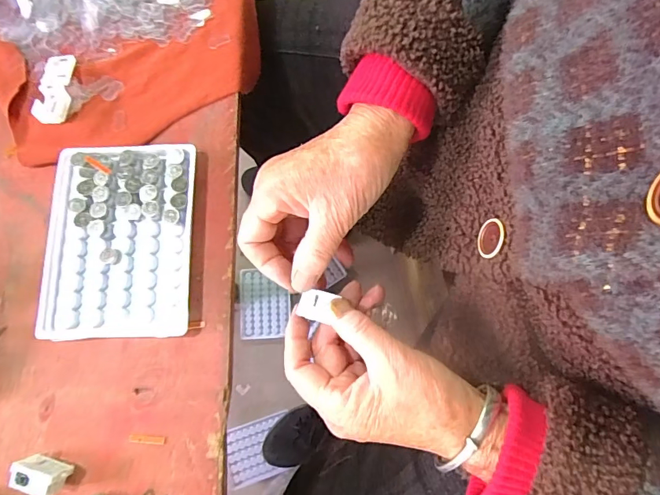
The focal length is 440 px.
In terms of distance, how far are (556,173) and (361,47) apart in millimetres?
153

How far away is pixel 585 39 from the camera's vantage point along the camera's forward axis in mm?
161

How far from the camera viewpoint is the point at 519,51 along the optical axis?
19.3cm

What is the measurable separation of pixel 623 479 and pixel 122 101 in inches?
15.25

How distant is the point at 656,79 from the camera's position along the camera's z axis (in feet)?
0.441

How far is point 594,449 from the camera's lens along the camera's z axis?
0.216m

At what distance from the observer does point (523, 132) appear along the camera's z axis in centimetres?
18.1

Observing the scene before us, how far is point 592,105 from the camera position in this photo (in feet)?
0.520

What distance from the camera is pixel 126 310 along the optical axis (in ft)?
0.928

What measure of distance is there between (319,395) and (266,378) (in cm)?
57.6

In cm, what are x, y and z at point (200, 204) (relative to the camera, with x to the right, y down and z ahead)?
(-9.1, -3.0, 30.8)

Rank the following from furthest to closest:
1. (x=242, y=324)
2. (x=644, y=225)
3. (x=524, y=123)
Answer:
(x=242, y=324) → (x=524, y=123) → (x=644, y=225)

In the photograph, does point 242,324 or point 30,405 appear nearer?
point 30,405

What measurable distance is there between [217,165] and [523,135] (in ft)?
0.691

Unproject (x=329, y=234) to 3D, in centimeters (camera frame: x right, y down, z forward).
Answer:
(0.0, -0.8, 26.3)

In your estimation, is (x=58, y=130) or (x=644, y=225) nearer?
(x=644, y=225)

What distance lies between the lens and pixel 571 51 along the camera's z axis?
16.7 cm

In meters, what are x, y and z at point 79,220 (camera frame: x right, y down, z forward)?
(-0.168, -0.018, 0.296)

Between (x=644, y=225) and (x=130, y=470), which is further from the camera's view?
(x=130, y=470)

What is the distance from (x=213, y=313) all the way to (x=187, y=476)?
0.322 ft

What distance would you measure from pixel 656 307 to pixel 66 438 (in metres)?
0.315

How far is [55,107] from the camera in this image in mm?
320

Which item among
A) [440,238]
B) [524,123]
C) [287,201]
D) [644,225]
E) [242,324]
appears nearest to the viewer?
[644,225]
